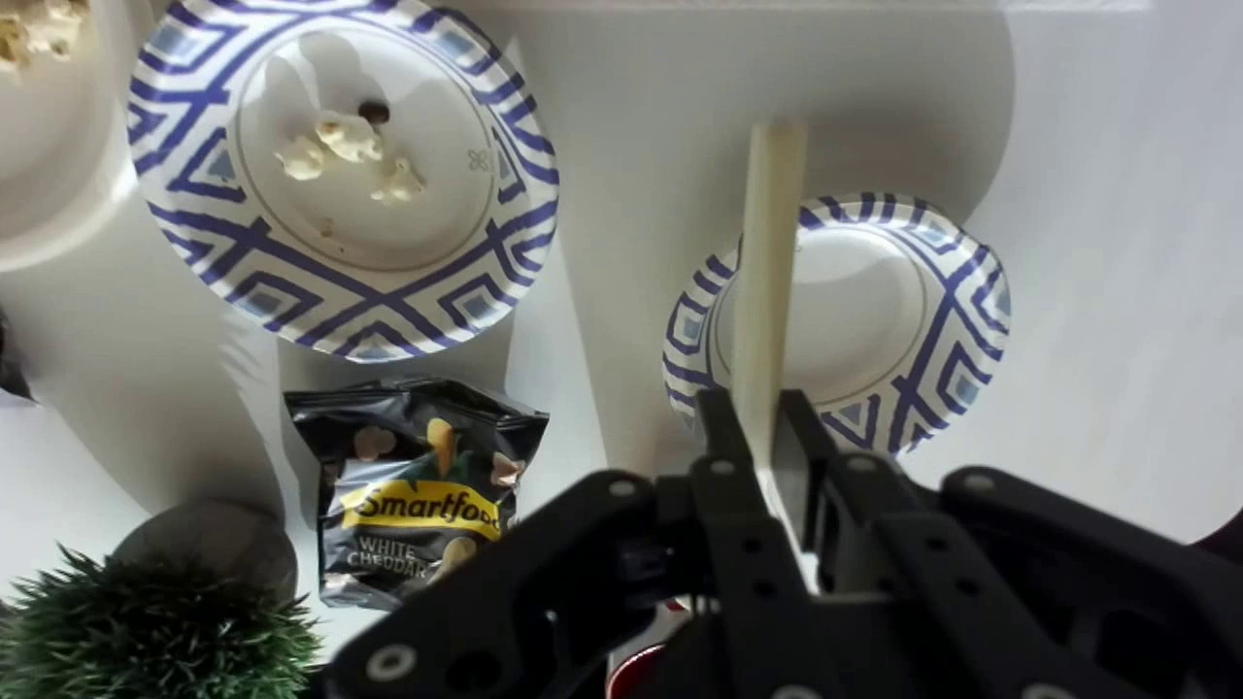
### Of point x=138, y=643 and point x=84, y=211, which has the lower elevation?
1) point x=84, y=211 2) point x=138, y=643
1

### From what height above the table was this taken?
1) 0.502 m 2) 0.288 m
2

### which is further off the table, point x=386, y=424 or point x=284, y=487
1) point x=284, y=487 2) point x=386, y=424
2

